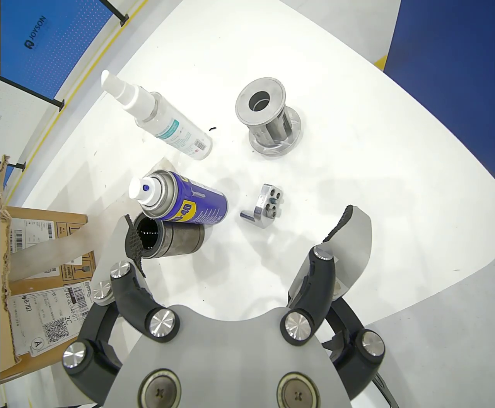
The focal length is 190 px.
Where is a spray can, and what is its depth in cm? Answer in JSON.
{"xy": [167, 196], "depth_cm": 14.9}
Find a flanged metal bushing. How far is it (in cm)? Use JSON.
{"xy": [273, 125], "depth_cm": 16.3}
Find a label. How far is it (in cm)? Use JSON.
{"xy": [45, 319], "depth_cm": 22.6}
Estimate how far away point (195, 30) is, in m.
0.308
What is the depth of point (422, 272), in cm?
14.2
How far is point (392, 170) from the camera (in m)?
0.161
